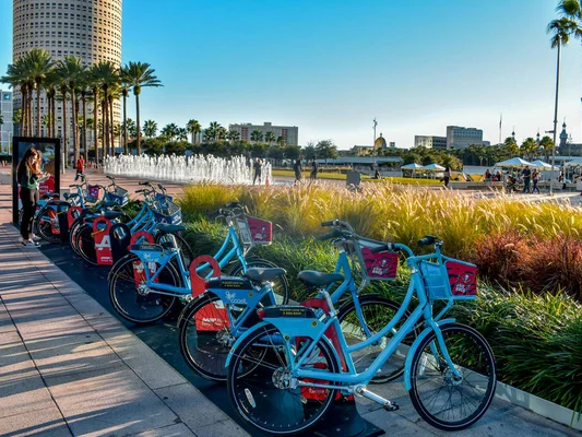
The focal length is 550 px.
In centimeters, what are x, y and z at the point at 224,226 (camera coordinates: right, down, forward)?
(-121, 15, 996)

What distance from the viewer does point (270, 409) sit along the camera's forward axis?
3.86 m

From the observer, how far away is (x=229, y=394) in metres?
3.67

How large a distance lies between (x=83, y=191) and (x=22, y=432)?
8.65m

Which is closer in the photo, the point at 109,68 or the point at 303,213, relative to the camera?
the point at 303,213

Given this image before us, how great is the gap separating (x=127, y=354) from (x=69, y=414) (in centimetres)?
124

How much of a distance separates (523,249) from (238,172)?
33892 millimetres

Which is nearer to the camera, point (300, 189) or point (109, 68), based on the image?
point (300, 189)

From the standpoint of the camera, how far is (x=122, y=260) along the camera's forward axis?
5980mm

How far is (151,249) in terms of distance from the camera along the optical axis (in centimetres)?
573

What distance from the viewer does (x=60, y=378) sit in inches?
180

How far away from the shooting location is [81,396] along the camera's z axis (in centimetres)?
423

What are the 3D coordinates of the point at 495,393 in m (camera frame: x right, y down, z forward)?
(1.58, 1.36, 4.27)

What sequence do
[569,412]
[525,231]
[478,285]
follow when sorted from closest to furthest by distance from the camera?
[569,412]
[478,285]
[525,231]

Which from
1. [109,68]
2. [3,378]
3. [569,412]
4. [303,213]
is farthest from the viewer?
[109,68]

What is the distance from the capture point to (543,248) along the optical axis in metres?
6.47

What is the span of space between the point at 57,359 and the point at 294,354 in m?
2.56

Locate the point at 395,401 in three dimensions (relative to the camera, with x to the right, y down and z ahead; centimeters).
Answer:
(82, 143, 430)

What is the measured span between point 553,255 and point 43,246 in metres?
9.30

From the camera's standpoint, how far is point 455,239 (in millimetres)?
7563

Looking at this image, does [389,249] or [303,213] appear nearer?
[389,249]

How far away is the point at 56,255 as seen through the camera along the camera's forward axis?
10.1 m

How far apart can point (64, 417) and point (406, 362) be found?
2.41m
